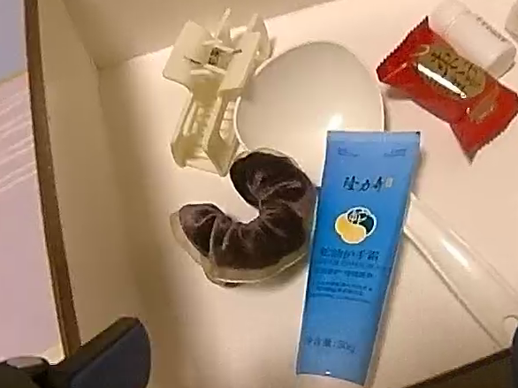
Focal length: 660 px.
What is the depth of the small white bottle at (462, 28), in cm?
36.1
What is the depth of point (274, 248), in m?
0.275
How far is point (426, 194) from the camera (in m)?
0.322
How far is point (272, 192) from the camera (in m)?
0.288
